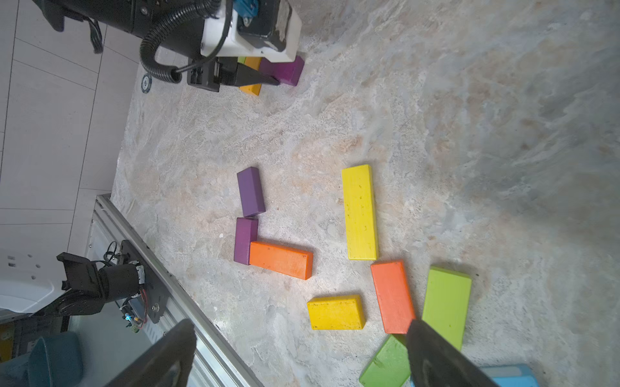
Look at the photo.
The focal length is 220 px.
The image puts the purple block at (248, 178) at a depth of 306 mm.
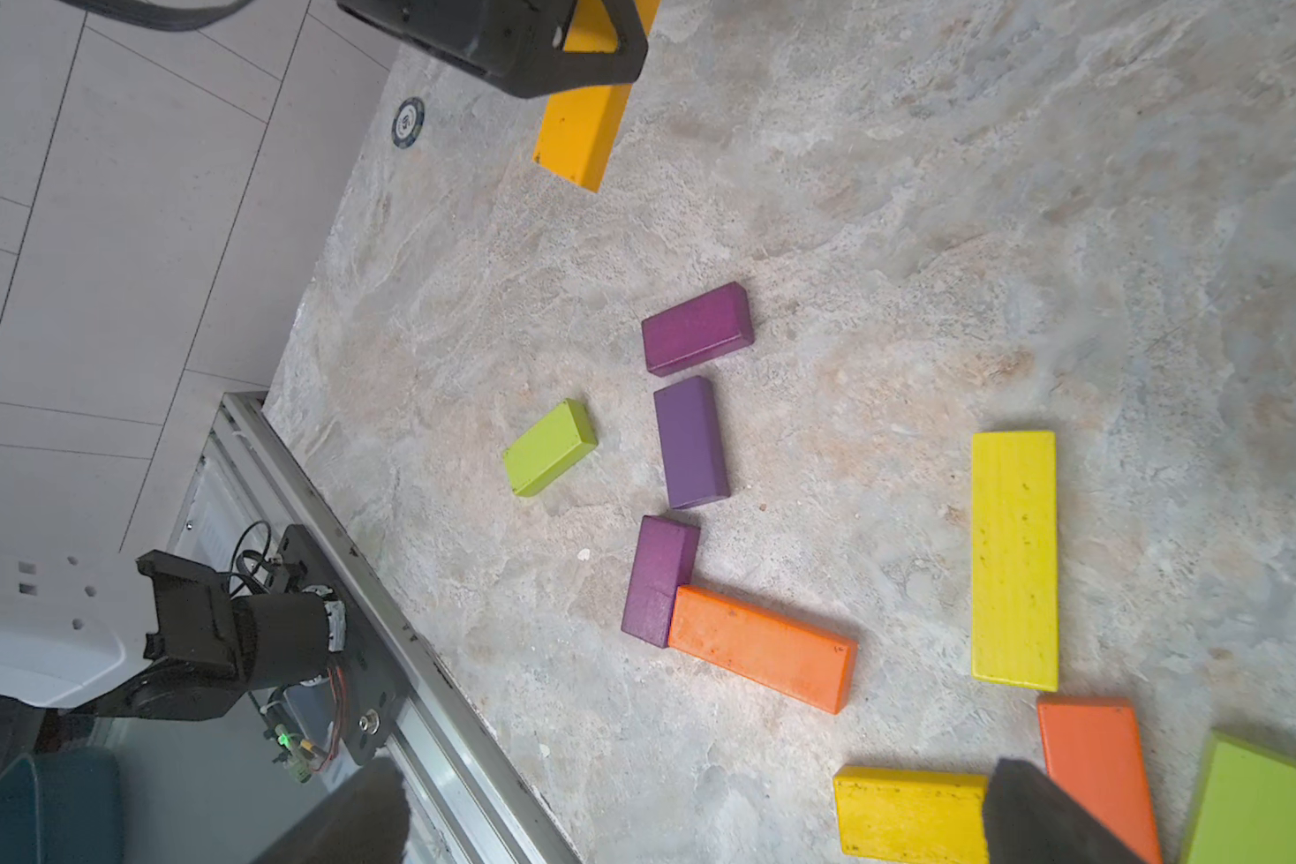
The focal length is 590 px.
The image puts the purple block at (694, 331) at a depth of 319 mm.
